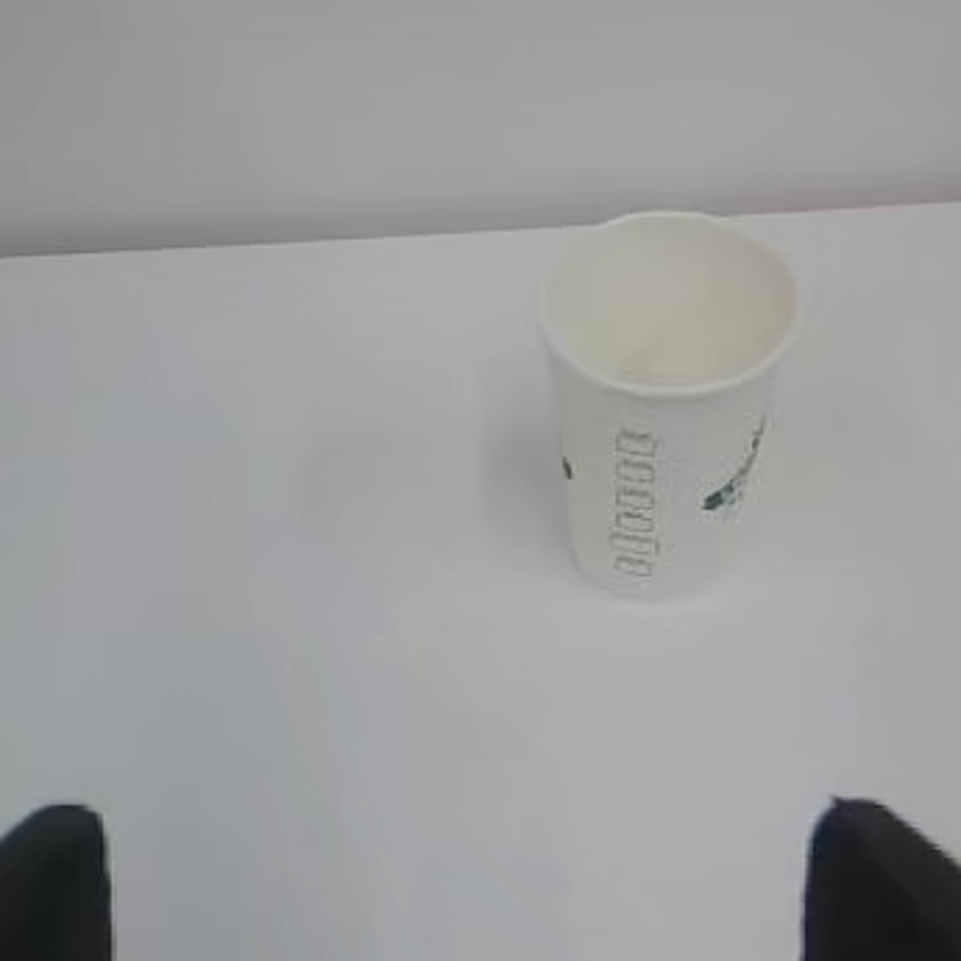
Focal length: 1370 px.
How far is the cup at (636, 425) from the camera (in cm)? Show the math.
Real size ≈ 13.0 cm
Opposite edges: (593, 576), (698, 215)
Size in pixels = √((698 - 593)² + (576 - 215)²) = 376 px
Distance from the camera = focal length × real size / size in pixels = 1370 × 13.0 / 376 = 47.4 cm
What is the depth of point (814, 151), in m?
0.650
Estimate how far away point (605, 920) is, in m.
0.415
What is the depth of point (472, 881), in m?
0.426
